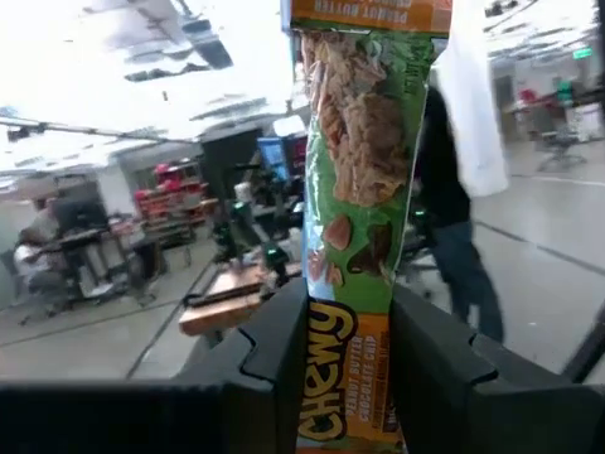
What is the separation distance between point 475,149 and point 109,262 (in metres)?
4.454

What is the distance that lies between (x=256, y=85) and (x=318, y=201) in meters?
5.027

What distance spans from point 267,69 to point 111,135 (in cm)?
204.0

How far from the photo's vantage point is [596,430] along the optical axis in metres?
0.035

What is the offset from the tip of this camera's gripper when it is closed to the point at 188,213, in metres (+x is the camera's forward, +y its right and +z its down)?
(5.015, -1.431, -0.184)

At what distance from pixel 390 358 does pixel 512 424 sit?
45 mm

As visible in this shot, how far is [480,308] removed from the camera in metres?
2.025

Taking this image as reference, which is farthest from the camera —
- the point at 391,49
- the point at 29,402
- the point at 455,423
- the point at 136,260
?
the point at 136,260

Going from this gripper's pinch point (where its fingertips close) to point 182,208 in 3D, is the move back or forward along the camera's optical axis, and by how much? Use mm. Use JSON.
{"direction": "forward", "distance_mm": 5015}

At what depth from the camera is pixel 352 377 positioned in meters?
0.092

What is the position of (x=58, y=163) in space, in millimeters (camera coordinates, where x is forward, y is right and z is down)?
(4958, -2931, -765)

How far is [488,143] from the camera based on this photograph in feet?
14.440

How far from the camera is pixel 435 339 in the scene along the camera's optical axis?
7.1 centimetres

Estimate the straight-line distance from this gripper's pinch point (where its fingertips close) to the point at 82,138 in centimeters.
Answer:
560.5

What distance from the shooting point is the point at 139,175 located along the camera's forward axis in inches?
199.99

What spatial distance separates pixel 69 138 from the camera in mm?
4917

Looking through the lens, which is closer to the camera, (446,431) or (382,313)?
(446,431)

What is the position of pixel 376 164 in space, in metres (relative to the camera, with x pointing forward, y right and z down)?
(0.086, 0.016, -0.013)

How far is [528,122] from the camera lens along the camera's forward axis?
15.863 ft

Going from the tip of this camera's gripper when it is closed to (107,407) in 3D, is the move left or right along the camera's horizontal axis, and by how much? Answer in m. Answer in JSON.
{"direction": "left", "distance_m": 0.030}

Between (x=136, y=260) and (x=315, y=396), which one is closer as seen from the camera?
(x=315, y=396)

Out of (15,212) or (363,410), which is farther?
(15,212)

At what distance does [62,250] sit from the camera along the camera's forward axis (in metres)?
4.907

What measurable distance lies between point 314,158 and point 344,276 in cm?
2.7

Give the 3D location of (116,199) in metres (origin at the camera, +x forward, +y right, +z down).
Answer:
(5.065, -2.283, -0.332)

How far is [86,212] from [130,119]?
1258 mm

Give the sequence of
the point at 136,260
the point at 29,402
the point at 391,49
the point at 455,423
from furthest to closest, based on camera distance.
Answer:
the point at 136,260 > the point at 391,49 > the point at 455,423 > the point at 29,402
